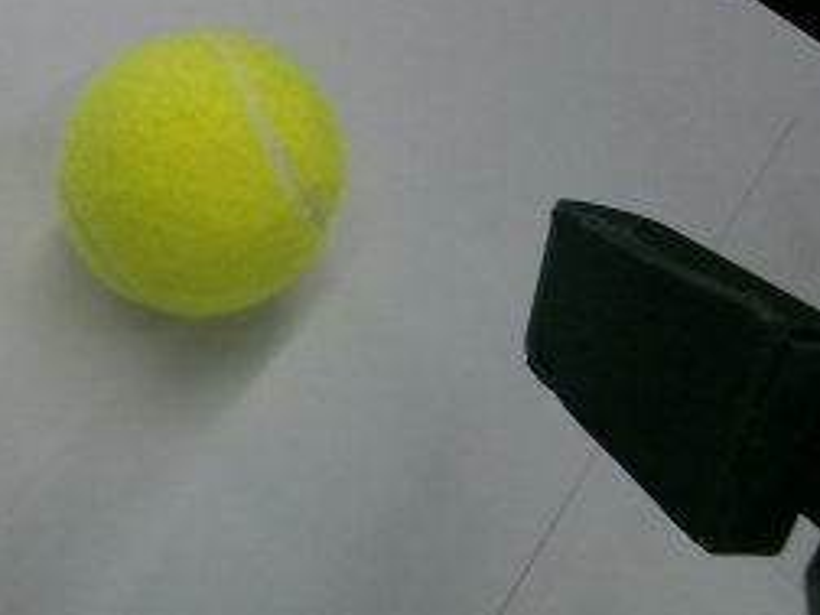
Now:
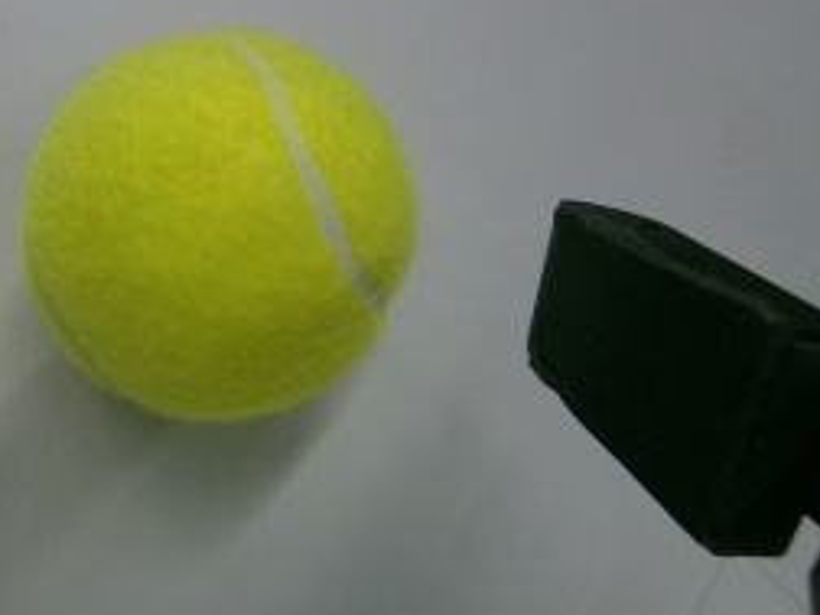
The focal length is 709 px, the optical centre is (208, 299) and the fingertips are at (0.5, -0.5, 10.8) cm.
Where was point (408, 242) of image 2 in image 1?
[335, 174]
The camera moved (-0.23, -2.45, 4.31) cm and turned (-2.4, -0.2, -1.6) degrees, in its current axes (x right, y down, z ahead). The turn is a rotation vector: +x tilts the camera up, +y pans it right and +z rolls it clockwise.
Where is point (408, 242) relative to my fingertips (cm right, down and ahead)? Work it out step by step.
Same point in image 1: (335, 174)
Lens distortion: small
Corrected for the turn = (335, 174) rotated by (2.4, 0.2, 1.6) degrees = (343, 147)
Disparity in y = 147 - 242 = -95 px
Pixels from centre = 147 - 299 = -152 px
Depth = (focal length * move down - pixels from centre * move ahead) / disparity = (709 * (-2.45) - (-152) * 4.31) / (-95) = (-1737.05 - (-655.12)) / (-95) = -1081.93 / (-95) = 11.4 cm
Right of the camera = (x - centre x) * depth / focal length = (408 - 208) * 11.4 / 709 = 3.2 cm
Down from the camera = (y - centre y) * depth / focal length = (242 - 299) * 11.4 / 709 = -0.9 cm
From the fingertips = (right, down, depth) - fingertips = (3.2, -0.9, 11.4) - (0.5, -0.5, 10.8) = (2.7, -0.4, 0.6) cm
Would closing now pinch that exact spot? maybe
